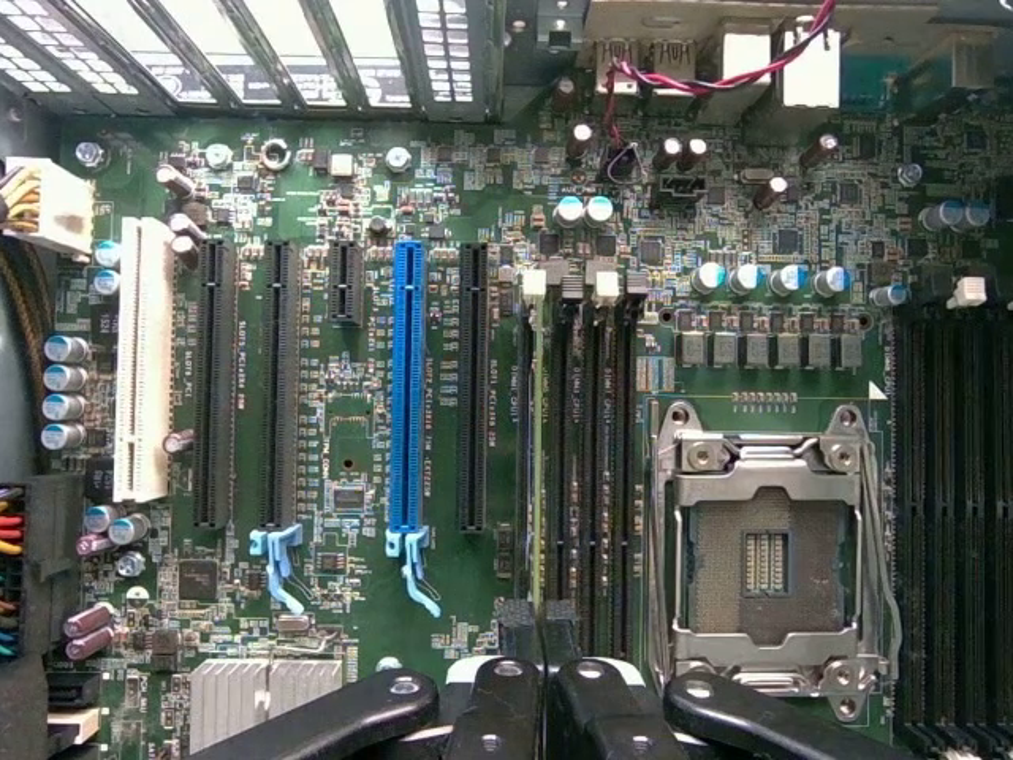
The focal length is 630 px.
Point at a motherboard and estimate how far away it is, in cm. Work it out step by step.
Location: (413, 379)
Opposite edges: (46, 438), (959, 416)
Apparent span = sqrt((959 - 46)**2 + (438 - 416)**2) = 913 px
True span ~ 29.3 cm
Distance = focal length * true span / apparent span = 630 * 29.3 / 913 = 20.2 cm
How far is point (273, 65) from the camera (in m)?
0.17
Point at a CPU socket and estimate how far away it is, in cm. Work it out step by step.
Location: (768, 578)
Opposite edges: (648, 557), (885, 563)
Apparent span = sqrt((885 - 648)**2 + (563 - 557)**2) = 237 px
True span ~ 7.8 cm
Distance = focal length * true span / apparent span = 630 * 7.8 / 237 = 20.7 cm
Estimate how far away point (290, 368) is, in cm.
19.7
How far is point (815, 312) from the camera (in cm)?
20.5
